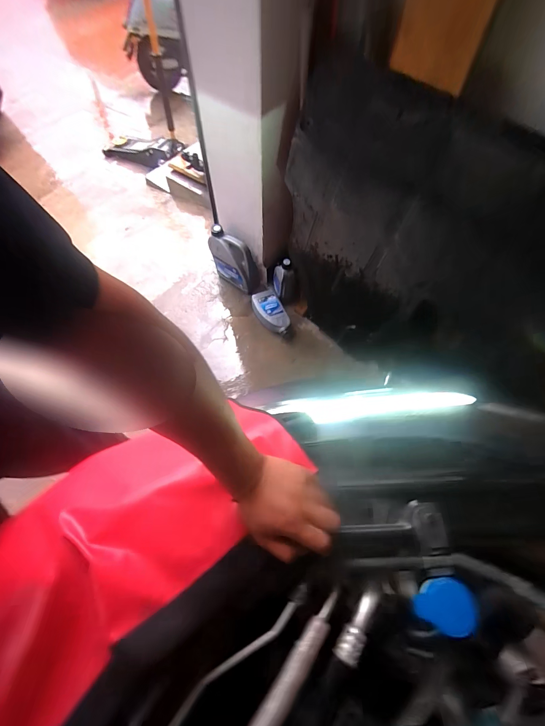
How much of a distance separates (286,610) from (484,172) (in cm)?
98.7

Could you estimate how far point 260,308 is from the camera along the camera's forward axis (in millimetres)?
1402

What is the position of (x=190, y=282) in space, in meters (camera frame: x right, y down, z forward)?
(-0.420, -0.409, 1.589)

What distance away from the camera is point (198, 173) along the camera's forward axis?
5.738 ft

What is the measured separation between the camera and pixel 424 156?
840 millimetres

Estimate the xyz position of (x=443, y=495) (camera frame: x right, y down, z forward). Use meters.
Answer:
(0.211, 0.163, 0.385)

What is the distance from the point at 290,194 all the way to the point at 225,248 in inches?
16.06

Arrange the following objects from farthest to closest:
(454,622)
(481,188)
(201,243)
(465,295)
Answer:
(201,243), (465,295), (481,188), (454,622)

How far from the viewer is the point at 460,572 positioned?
35.4 cm

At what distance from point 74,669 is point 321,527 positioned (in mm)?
317

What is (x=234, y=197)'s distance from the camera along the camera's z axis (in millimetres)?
1498

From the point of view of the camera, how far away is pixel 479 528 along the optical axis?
36.7 cm

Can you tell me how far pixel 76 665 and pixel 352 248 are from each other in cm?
113.2

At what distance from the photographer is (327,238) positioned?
1079 mm

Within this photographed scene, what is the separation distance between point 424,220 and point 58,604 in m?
1.110

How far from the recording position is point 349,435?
45.4 cm

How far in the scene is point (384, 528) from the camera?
1.269 ft

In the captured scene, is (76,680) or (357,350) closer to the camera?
(76,680)

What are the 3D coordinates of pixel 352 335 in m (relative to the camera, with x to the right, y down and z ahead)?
(0.333, -0.114, 1.293)

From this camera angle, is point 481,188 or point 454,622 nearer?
point 454,622

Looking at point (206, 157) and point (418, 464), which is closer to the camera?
point (418, 464)

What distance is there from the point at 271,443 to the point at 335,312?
3.081ft

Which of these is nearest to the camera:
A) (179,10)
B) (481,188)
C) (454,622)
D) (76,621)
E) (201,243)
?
(454,622)
